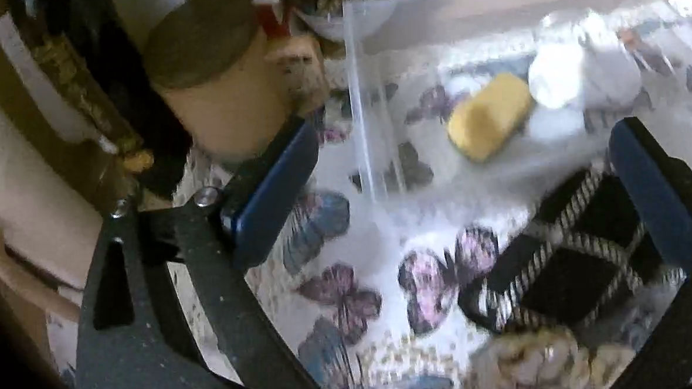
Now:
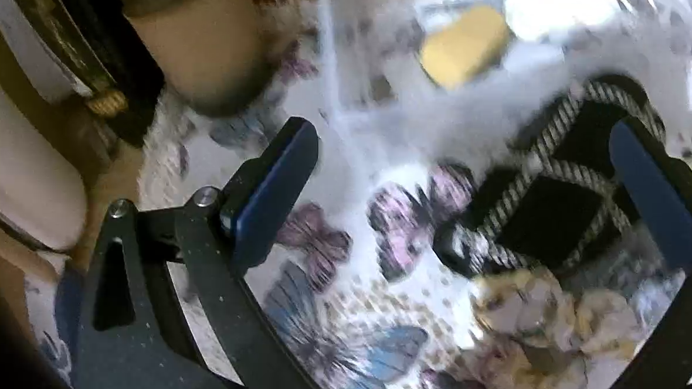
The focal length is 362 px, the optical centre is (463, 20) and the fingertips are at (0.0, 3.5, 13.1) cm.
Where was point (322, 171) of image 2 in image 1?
[352, 233]
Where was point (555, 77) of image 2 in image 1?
[577, 151]
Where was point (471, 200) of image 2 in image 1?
[495, 262]
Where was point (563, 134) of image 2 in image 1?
[583, 207]
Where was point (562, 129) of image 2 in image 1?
[583, 202]
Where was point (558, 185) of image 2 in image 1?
[578, 256]
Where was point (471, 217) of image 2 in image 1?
[496, 280]
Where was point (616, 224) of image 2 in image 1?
[630, 285]
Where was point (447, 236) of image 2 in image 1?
[473, 297]
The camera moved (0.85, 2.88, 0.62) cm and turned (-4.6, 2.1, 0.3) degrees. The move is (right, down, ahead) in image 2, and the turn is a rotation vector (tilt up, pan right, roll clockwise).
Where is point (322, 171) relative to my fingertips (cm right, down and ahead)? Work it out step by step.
Same point in image 1: (352, 233)
Lens distortion: too large to triangulate
Estimated depth ~ 19.3 cm
Right of the camera ~ -8.5 cm
Down from the camera ~ 9.2 cm
From the fingertips = (right, down, depth) - fingertips = (-8.5, 9.2, 19.3) - (0.0, 3.5, 13.1) = (-8.5, 5.7, 6.2) cm
Would the fingertips close on that exact spot? no
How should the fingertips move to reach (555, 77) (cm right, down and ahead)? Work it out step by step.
Same point in image 1: (577, 151)
Lens distortion: too large to triangulate
Estimated depth ~ 17.8 cm
Right of the camera ~ 4.7 cm
Down from the camera ~ 2.9 cm
From the fingertips = (right, down, depth) - fingertips = (4.7, 2.9, 17.8) - (0.0, 3.5, 13.1) = (4.7, -0.6, 4.7) cm
Would the fingertips close on that exact spot? no
